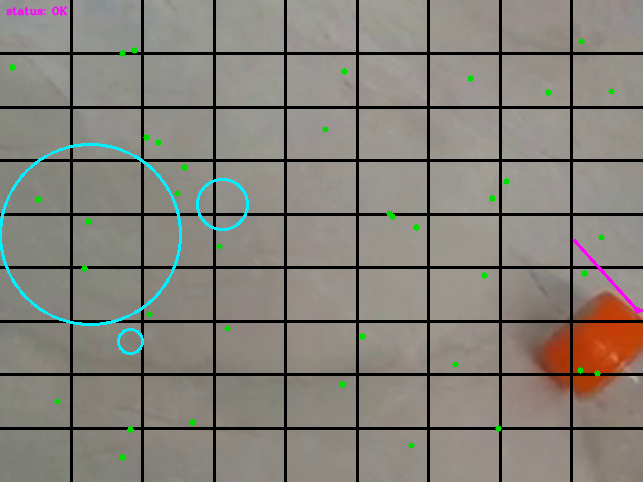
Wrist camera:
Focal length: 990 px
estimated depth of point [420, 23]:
36.2cm
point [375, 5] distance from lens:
35.2cm
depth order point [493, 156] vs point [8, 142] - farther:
Point [493, 156]
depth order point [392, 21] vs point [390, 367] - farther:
Point [392, 21]
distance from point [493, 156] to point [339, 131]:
6.5cm
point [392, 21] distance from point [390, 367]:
13.1cm
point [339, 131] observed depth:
31.6cm
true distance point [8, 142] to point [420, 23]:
16.8cm
